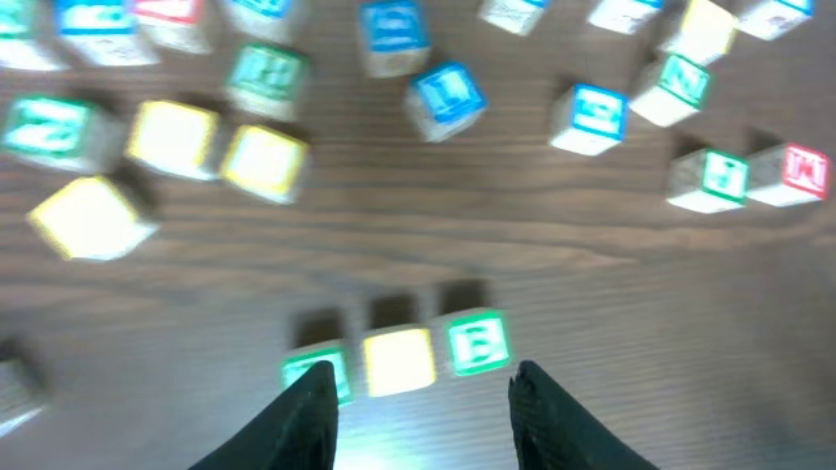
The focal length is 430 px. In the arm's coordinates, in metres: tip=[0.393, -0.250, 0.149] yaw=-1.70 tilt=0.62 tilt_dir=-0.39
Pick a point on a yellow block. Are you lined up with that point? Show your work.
Yellow block: at (399, 350)
Where the gripper would land if lowered vertically: (374, 335)
Error right in the picture ≈ 0.013 m
Error up in the picture ≈ -0.007 m
Picture right, in the arm's axes = (cos(yaw), sin(yaw)) = (cos(-1.70), sin(-1.70)) = (-0.129, -0.992)
Picture up, in the arm's axes = (-sin(yaw), cos(yaw)) = (0.992, -0.129)
Move = error right * picture right + error up * picture up = 0.013 * (-0.129, -0.992) + (-0.007) * (0.992, -0.129) = (-0.009, -0.012) m
Target = tip + move = (0.393, -0.250) + (-0.009, -0.012) = (0.384, -0.262) m
Distance to move = sqrt((-0.009)^2 + (-0.012)^2) = 0.015 m
Lined up (within 0.02 m)? 0.015 < 0.02, so yes
